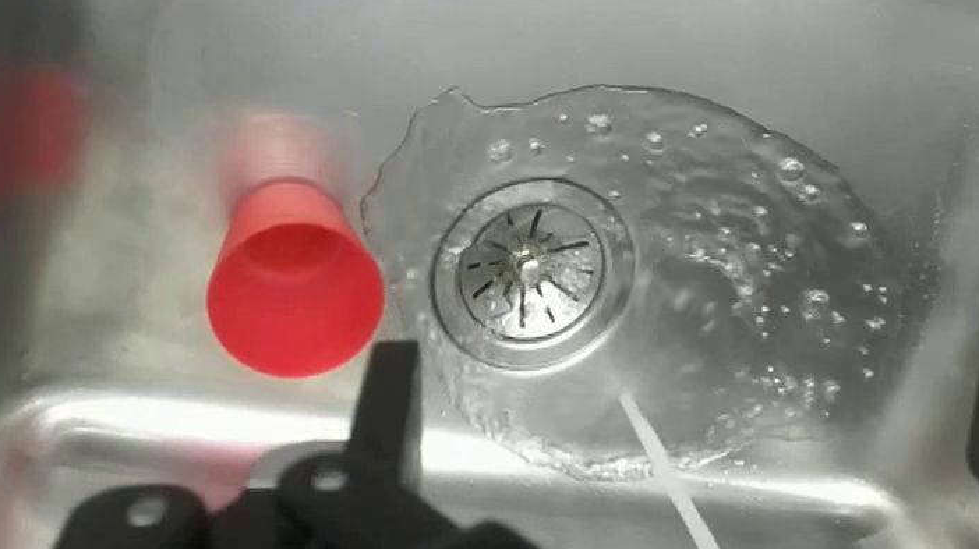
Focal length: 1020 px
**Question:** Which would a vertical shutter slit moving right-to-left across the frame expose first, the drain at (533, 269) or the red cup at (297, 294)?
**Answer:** the drain

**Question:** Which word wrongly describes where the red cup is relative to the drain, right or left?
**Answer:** right

